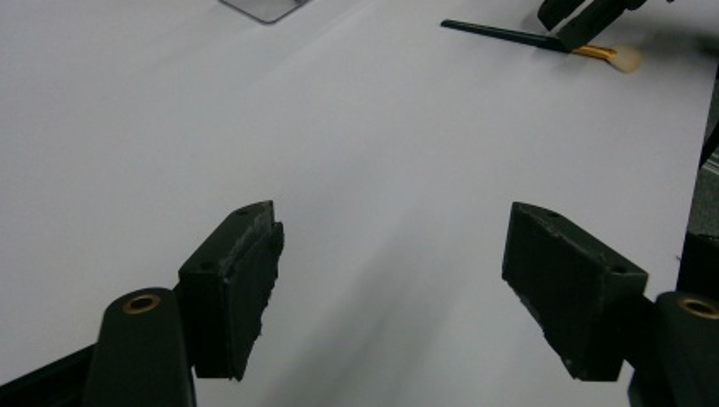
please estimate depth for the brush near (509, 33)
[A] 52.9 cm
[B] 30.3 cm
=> B
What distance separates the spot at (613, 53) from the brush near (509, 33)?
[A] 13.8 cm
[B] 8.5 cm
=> B
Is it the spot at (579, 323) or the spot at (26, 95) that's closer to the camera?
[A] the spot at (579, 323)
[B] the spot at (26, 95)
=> A
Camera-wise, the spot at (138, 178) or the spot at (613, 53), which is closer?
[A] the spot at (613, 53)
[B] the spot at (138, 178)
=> B
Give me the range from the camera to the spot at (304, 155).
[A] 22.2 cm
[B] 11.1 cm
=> A
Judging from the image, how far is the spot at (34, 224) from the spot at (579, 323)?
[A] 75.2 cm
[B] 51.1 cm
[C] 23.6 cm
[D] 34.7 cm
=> C
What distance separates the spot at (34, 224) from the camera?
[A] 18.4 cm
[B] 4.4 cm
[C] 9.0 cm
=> A
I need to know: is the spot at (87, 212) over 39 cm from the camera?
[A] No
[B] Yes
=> A
